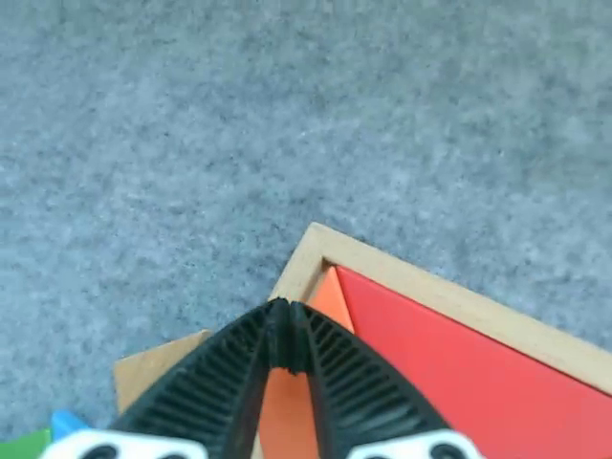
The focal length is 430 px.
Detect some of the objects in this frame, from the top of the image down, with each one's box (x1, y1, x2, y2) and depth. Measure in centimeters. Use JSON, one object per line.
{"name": "wooden puzzle tray", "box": [115, 223, 612, 459], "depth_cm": 11.1}
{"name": "red puzzle piece", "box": [337, 267, 612, 459], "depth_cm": 11.0}
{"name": "blue puzzle piece", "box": [51, 410, 89, 442], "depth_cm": 13.7}

